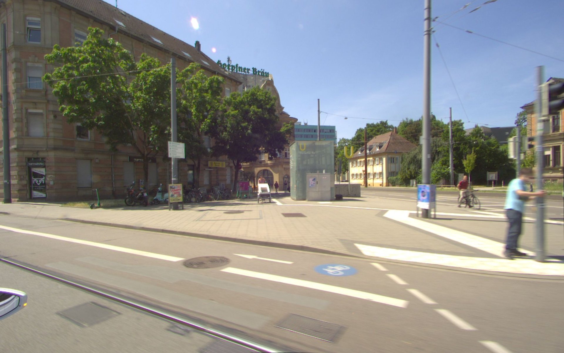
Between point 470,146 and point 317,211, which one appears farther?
point 470,146

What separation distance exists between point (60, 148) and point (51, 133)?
1.23 meters

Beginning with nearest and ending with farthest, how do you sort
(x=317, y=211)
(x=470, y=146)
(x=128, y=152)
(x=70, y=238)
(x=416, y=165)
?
(x=70, y=238), (x=317, y=211), (x=128, y=152), (x=470, y=146), (x=416, y=165)

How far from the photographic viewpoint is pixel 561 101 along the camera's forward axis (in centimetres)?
499

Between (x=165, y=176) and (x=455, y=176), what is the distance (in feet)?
147

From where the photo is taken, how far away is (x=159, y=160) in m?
31.2

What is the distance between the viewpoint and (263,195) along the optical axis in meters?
18.6

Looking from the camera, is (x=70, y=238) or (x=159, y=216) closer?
(x=70, y=238)

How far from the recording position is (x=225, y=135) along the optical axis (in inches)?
1155

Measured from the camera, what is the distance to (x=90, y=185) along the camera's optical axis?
2540 centimetres

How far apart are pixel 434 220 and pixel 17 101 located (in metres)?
29.5

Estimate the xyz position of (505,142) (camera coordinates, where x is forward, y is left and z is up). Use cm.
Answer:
(1161, -899, 151)

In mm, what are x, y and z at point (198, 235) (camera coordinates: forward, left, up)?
(8323, 2422, -1486)

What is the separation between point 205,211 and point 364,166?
64.6 metres

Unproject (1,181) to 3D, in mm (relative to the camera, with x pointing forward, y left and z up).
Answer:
(24263, 23639, 73)

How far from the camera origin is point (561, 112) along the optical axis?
5102mm

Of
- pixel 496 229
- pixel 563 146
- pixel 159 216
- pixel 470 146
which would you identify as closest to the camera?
pixel 496 229

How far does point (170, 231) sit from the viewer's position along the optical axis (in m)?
8.97

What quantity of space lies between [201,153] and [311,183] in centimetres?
1165

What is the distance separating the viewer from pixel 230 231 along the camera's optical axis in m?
8.53

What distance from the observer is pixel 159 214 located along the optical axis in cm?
1285

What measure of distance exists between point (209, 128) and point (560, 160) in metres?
43.6
